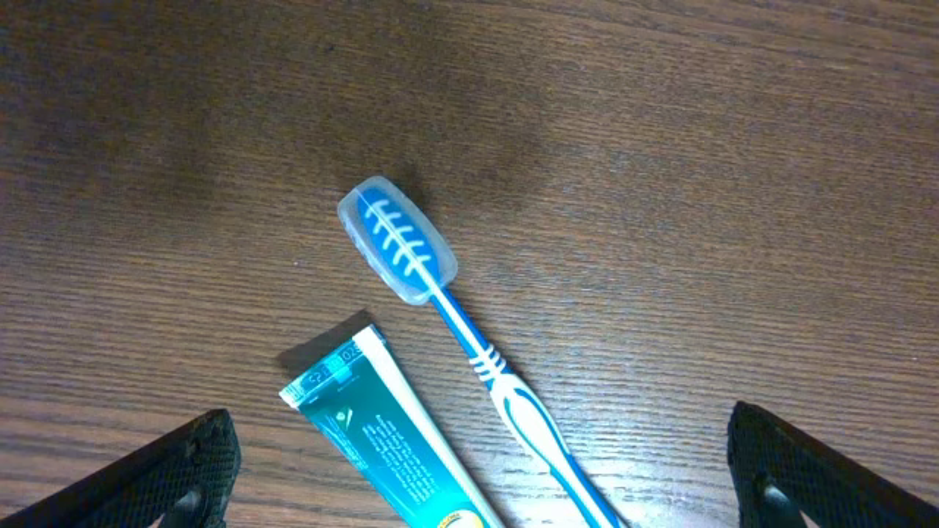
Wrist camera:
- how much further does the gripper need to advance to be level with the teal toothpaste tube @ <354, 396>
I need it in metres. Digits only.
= 0.043
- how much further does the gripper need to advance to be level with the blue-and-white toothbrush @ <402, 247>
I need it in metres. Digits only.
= 0.047
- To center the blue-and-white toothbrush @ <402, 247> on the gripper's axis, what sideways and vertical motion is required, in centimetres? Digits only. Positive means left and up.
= (+1.7, +2.2)
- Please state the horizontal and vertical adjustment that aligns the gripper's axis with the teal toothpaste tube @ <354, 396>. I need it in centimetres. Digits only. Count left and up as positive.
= (+3.4, -2.7)
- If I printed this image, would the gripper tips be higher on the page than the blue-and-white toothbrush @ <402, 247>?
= no
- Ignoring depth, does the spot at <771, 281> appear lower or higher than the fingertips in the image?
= higher
